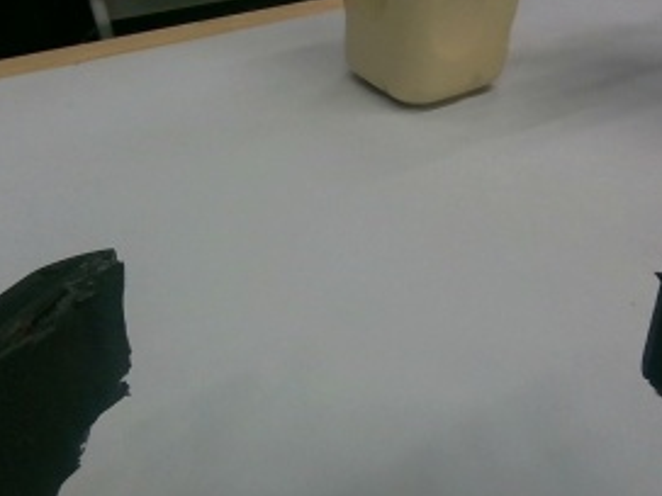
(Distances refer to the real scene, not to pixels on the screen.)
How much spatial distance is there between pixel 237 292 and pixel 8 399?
146 millimetres

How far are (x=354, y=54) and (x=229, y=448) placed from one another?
256 mm

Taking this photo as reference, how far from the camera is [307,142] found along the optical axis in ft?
0.960

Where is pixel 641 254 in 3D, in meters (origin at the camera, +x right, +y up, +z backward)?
(0.131, -0.003, -0.220)

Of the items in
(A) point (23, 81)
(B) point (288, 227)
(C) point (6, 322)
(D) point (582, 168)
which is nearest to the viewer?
(C) point (6, 322)

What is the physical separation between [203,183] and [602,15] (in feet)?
1.229

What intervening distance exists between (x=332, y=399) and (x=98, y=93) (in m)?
0.272

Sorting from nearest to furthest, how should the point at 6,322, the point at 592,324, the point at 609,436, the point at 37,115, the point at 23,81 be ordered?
the point at 6,322
the point at 609,436
the point at 592,324
the point at 37,115
the point at 23,81

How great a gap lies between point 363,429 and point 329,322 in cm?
4.5

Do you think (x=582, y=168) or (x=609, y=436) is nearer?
(x=609, y=436)

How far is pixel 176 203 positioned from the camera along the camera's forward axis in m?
0.252

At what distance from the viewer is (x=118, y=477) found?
153mm

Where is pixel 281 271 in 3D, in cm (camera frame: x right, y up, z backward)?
(-2.0, -0.9, -21.6)

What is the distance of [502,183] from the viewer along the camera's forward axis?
260 mm

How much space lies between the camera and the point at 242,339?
19.0 cm

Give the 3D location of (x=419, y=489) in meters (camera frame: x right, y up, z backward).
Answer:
(0.025, -0.069, -0.149)

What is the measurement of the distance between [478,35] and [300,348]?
0.213m

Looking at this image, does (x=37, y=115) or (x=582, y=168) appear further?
(x=37, y=115)

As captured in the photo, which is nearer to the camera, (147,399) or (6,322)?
(6,322)

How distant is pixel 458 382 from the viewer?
0.175 metres

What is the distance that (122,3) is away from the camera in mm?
1539

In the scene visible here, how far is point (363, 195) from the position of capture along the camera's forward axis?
25.4 centimetres

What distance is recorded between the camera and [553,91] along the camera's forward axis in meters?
0.336
